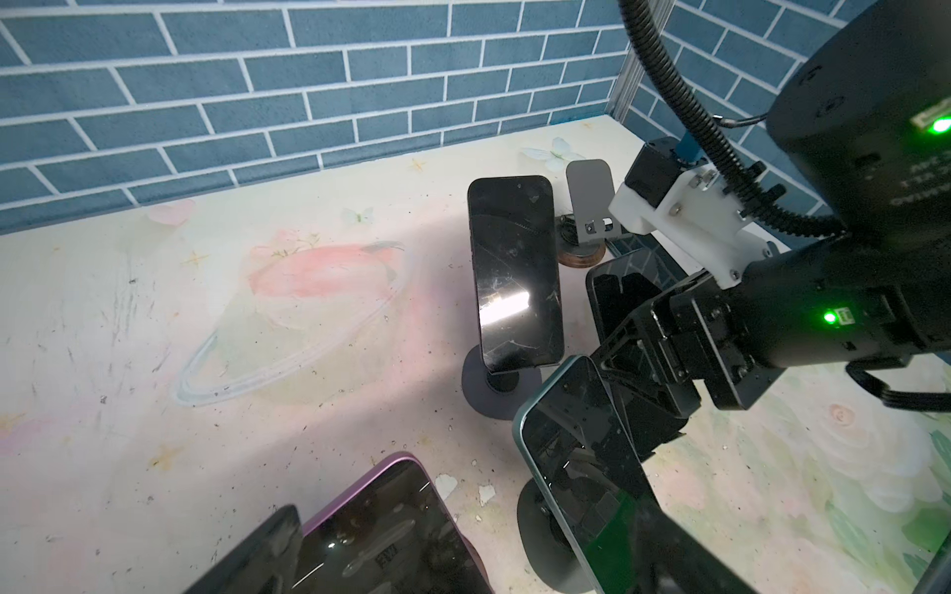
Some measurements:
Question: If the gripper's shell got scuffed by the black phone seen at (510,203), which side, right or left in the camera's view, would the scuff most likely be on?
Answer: right

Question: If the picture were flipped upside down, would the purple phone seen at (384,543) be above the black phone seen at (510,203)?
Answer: yes

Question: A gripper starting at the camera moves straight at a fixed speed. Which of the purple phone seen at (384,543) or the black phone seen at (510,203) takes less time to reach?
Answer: the purple phone

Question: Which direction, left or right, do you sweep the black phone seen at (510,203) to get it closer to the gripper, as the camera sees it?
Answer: left

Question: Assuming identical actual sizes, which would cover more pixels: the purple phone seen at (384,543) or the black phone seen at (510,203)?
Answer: the purple phone

